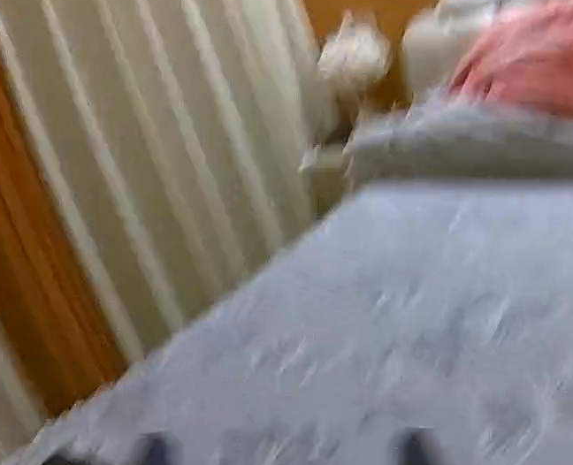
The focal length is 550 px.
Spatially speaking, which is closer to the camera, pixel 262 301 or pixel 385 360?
pixel 385 360

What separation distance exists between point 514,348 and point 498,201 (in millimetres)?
518

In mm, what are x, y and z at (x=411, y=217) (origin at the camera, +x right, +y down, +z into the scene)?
(240, -31, 1030)

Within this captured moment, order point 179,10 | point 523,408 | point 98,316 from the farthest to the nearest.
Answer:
point 179,10 > point 98,316 > point 523,408

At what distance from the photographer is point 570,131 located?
100.8 centimetres

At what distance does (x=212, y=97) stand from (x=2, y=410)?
1.241m

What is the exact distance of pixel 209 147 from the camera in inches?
73.66

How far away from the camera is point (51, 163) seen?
4.498 ft

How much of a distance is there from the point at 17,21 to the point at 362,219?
3.479ft

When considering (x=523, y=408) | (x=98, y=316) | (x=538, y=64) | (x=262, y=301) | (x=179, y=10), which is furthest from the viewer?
(x=179, y=10)

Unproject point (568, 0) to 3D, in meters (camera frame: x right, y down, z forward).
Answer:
(0.743, -0.643, 1.224)

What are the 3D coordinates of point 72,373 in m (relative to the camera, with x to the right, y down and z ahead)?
(-0.578, 0.369, 1.354)

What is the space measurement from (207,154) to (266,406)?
140.0cm

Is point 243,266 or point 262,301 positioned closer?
point 262,301

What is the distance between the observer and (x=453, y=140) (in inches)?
47.03

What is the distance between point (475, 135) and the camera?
115.1cm

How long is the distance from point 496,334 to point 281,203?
5.298ft

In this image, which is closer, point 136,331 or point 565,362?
point 565,362

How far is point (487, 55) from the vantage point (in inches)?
54.10

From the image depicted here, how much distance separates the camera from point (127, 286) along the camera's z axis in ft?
5.164

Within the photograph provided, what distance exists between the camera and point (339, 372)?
591 mm

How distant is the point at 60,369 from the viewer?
1337mm

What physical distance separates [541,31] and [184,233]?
1.224 m
